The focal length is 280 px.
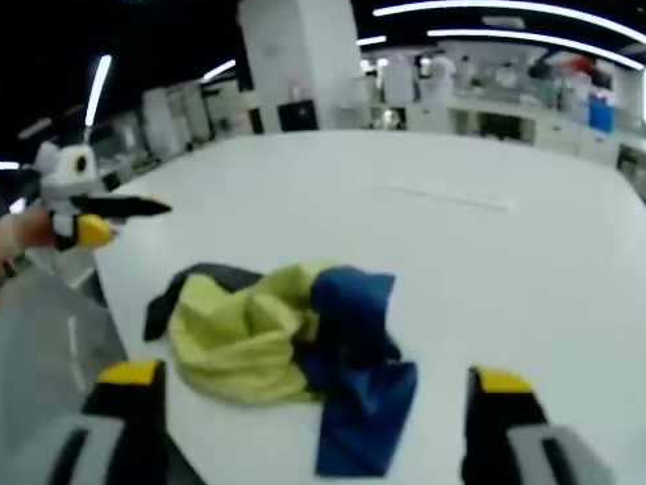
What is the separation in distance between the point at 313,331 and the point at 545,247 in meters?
0.373

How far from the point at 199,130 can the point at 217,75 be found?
1.384 meters

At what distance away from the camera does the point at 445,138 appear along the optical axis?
0.946 m

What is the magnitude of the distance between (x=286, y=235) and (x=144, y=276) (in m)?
0.281

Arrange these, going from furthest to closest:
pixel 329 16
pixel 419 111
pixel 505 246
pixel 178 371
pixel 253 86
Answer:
pixel 253 86
pixel 329 16
pixel 419 111
pixel 505 246
pixel 178 371

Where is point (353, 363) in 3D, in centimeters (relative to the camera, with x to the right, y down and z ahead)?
(2.4, 9.3, 19.8)

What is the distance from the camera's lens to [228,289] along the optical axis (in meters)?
0.332

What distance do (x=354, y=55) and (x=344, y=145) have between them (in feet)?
8.930

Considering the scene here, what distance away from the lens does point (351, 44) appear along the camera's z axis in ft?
9.210

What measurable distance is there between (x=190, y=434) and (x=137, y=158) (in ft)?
19.677

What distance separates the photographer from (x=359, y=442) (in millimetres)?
169

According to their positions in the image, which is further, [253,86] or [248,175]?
[253,86]

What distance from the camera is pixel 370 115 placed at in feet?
9.799

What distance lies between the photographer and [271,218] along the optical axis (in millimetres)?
550

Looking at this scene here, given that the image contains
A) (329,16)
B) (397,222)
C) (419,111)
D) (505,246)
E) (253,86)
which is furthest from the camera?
(253,86)

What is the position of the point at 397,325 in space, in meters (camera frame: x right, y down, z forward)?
(0.081, 0.089, 0.279)

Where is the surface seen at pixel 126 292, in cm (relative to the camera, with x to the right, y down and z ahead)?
(-34.7, 9.1, 39.7)

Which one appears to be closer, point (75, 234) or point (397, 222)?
point (75, 234)

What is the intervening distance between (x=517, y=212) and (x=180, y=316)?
0.566 meters

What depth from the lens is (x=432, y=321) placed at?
0.899 ft

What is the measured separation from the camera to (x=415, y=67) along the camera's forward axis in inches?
82.97

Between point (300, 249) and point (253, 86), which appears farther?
point (253, 86)

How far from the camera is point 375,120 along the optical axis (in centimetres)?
311.7
